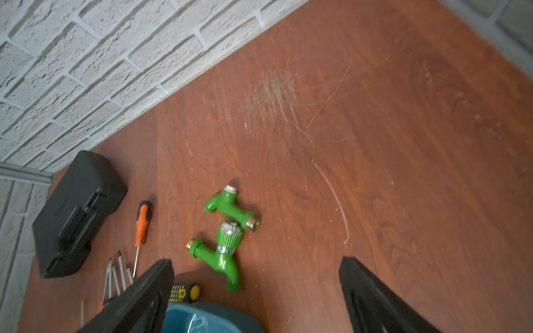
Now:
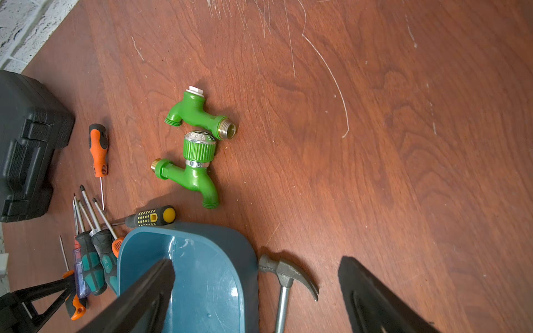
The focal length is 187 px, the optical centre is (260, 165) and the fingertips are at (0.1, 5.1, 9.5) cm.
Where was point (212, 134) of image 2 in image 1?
[241, 226]
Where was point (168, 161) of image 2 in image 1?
[201, 242]
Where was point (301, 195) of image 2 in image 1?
[311, 289]
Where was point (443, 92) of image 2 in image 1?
[416, 220]
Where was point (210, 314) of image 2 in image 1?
out of view
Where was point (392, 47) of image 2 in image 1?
[376, 181]
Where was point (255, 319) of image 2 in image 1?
out of view
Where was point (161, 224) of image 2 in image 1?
[188, 301]
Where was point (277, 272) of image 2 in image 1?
out of view
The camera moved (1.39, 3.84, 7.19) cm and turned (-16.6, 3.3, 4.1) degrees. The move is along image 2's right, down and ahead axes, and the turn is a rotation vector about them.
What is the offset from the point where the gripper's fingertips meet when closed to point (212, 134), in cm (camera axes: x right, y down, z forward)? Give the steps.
In image 1: (241, 226)
Lens distortion: small, but non-square pixels can throw off triangulation
Depth by eye ≈ 23.0 cm
Right of the camera ≈ -5.8 cm
Down from the camera ≈ -3.5 cm
From the fingertips = (right, down, depth) − fingertips = (-5.8, -3.5, 23.0) − (0.1, 5.1, 9.5) = (-5.9, -8.6, 13.5) cm
Between the fingers? no
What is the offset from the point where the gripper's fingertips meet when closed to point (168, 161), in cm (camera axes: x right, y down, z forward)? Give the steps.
In image 1: (201, 242)
Lens distortion: small, but non-square pixels can throw off triangulation
Depth by eye ≈ 24.9 cm
Right of the camera = (x − centre x) × depth / focal length = (168 − 260) × 24.9 / 187 = -12.3 cm
Down from the camera = (y − centre y) × depth / focal length = (161 − 165) × 24.9 / 187 = -0.5 cm
From the fingertips = (right, down, depth) − fingertips = (-12.3, -0.5, 24.9) − (0.1, 5.1, 9.5) = (-12.4, -5.6, 15.4) cm
Between the fingers? no
